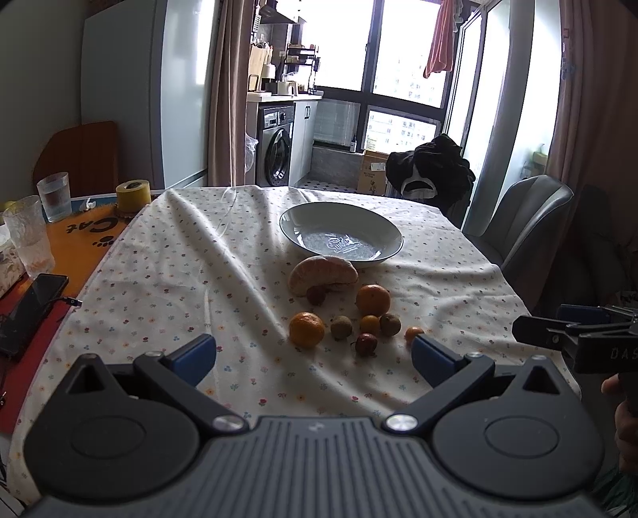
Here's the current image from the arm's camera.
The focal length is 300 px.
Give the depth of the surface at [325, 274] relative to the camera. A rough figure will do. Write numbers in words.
Thirty-nine centimetres
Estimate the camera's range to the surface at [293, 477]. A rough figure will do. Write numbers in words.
Four centimetres
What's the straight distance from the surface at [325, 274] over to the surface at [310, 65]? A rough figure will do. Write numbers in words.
Two hundred ninety centimetres
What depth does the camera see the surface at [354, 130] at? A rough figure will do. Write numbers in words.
Two hundred eighty-seven centimetres
